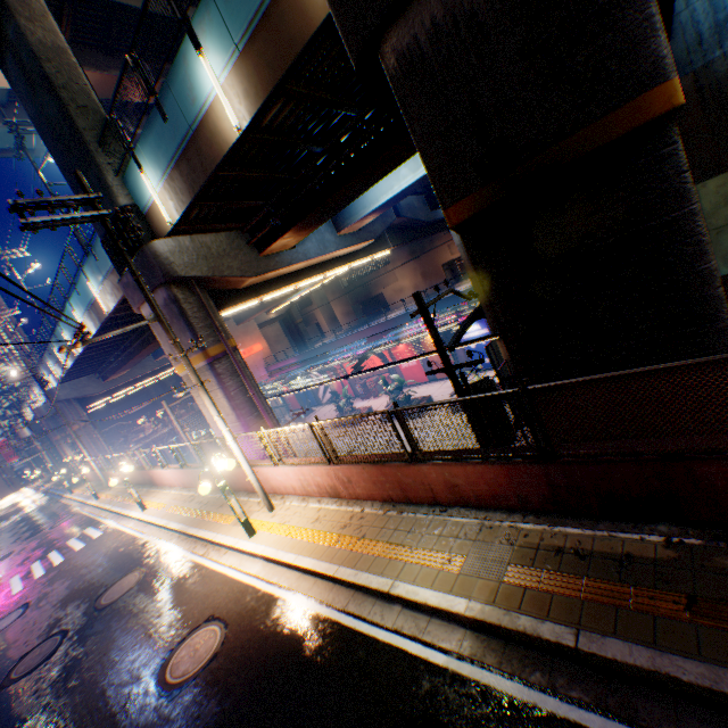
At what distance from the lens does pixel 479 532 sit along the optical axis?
614 cm

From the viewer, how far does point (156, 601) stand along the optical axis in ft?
30.2

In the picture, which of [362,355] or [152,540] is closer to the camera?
[152,540]

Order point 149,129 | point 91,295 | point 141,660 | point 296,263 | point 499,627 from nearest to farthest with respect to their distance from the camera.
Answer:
point 499,627 < point 141,660 < point 149,129 < point 296,263 < point 91,295

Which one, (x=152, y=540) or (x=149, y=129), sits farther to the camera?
(x=152, y=540)

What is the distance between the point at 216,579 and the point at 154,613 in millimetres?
1620

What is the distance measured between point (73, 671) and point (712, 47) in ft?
72.8

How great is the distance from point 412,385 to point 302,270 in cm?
2059

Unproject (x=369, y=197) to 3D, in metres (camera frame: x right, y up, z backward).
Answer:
(0.25, 8.10, -17.69)

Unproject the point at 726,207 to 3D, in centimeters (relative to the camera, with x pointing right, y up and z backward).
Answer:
(1094, 472, -1099)

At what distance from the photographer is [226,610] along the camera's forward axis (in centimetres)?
761

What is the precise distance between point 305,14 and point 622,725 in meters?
11.4

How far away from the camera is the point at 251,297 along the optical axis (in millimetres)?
16781

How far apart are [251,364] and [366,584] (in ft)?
151

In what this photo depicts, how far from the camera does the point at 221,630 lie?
710 cm

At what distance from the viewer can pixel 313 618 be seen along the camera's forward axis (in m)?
6.34

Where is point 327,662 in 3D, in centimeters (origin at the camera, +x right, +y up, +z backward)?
(-55, -444, -542)

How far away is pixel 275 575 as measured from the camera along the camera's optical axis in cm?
795

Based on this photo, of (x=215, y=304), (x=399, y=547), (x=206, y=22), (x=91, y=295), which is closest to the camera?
(x=399, y=547)

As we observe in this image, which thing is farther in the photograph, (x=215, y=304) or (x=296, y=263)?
(x=296, y=263)

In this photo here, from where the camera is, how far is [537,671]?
410 centimetres

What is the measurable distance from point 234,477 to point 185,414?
42.7 meters

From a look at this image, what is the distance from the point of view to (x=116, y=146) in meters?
13.3
